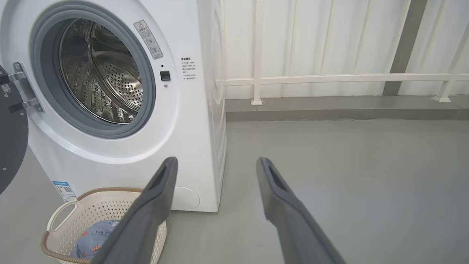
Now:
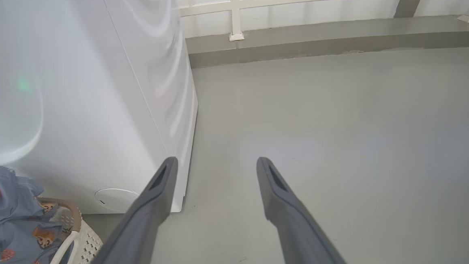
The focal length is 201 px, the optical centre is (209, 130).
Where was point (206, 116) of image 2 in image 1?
[233, 156]
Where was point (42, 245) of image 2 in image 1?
hidden
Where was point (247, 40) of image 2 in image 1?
[264, 105]
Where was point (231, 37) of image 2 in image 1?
[252, 102]
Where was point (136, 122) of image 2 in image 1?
[211, 146]
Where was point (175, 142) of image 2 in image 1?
[219, 166]
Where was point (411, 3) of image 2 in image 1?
[394, 85]
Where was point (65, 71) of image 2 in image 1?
[190, 119]
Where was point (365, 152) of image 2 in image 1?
[347, 189]
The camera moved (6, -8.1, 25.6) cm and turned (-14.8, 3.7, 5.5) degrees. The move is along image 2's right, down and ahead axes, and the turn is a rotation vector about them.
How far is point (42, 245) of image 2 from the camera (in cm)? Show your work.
Match in image 1: hidden, so can't triangulate
Depth ≈ 29.2 cm
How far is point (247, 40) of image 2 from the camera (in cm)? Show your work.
Match in image 1: (264, 105)
Lens distortion: small
Without the rotation = (264, 105) rotated by (14.8, -3.7, -5.5) degrees = (248, 45)
Disparity in y = 45 - 40 = 5 px, too small to triangulate
Depth ≈ 95.1 cm
